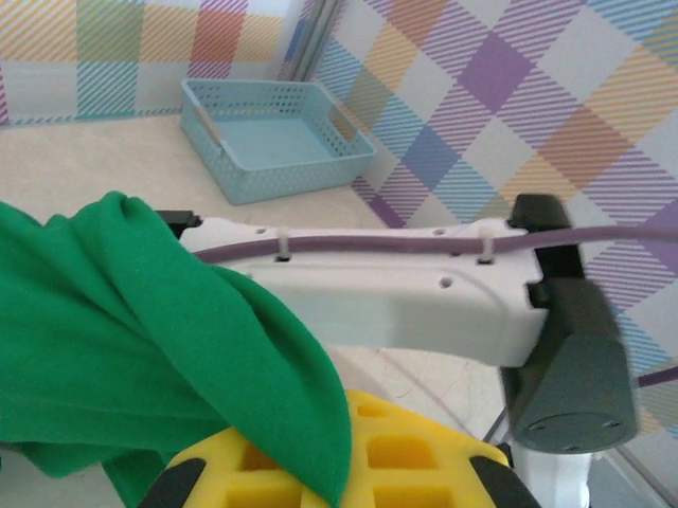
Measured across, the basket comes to 12.3 in.
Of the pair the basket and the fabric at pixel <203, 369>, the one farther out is the basket.
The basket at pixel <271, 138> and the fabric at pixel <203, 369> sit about 29.2 in from each other.
